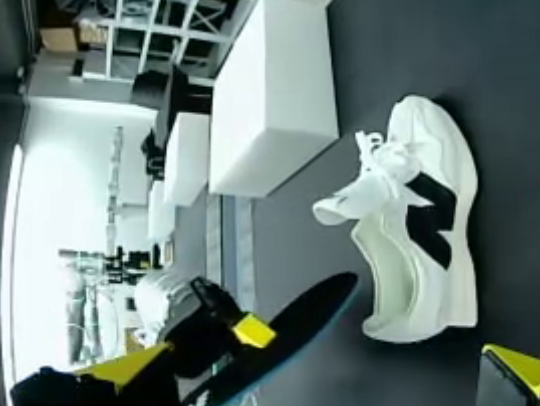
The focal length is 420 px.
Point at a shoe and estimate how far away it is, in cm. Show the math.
Position in the image: (408, 201)
Opposite edges: (373, 136), (452, 325)
Apparent size = √((452 - 373)² + (325 - 136)²) = 205 px
Physical size ≈ 23.4 cm
Distance from the camera = focal length × physical size / apparent size = 420 × 23.4 / 205 = 47.9 cm
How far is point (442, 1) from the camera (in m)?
0.51
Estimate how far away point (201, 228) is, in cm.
174.0
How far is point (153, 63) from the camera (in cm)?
447.9
